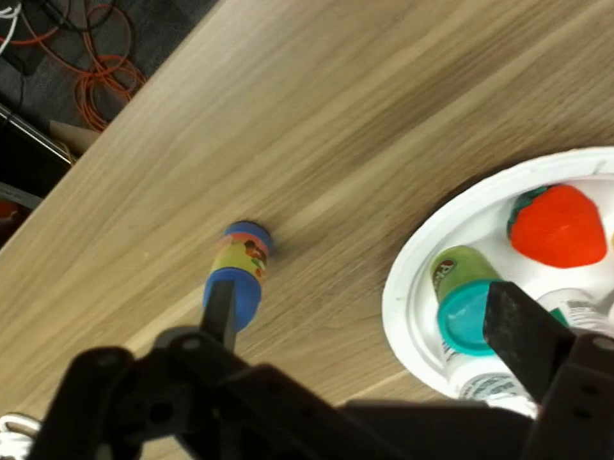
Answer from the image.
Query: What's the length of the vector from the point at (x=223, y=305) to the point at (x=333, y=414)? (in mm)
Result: around 59 millimetres
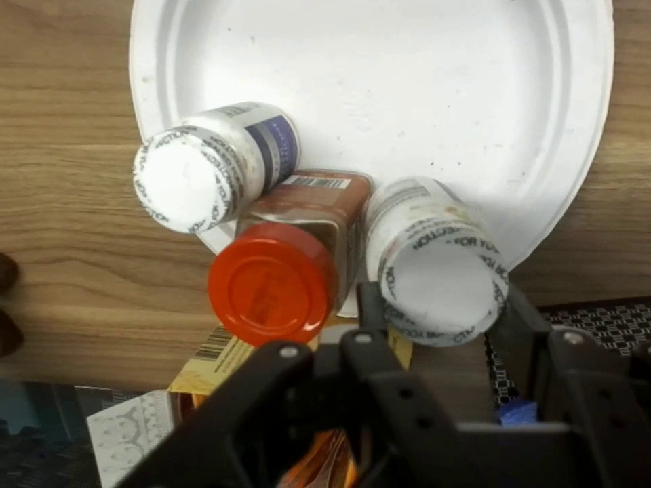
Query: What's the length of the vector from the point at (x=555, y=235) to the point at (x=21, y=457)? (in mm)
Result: around 581 millimetres
